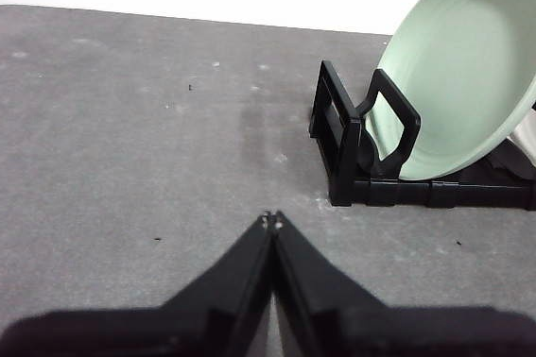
Should the TCP slide left or right to align with the green plate seen at 469,63?
Answer: Right.
Homework: in the wrist camera image, how far above or below the gripper axis is the green plate seen at 469,63 (millimeters)?
Answer: Up 5 mm.
What's the along-axis gap between the gripper tips and the green plate seen at 469,63 (millimeters)?
Answer: Around 243 mm.
